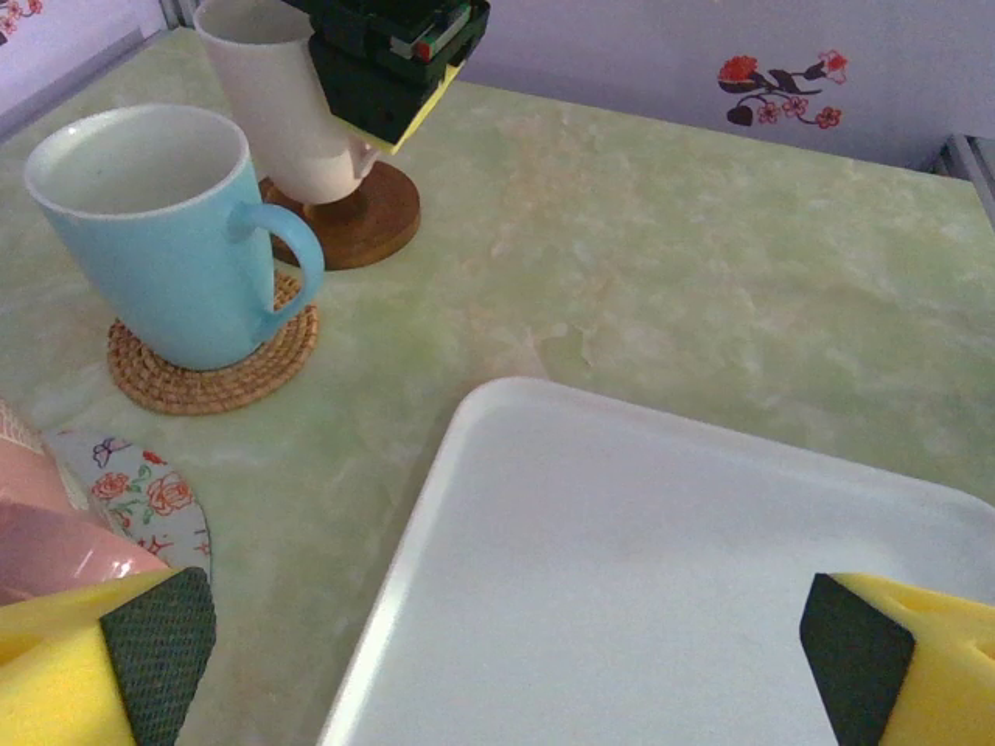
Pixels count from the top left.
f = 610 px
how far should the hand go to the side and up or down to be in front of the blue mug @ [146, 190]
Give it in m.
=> 0.17 metres left; 0.01 metres up
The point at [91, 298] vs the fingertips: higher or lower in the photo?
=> higher
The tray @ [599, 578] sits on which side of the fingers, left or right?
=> right
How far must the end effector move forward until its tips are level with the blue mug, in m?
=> 0.21 metres
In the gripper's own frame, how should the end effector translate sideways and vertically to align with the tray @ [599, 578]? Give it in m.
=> 0.04 metres right; 0.13 metres down
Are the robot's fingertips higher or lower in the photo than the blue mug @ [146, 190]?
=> lower
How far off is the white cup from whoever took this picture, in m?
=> 0.35 metres
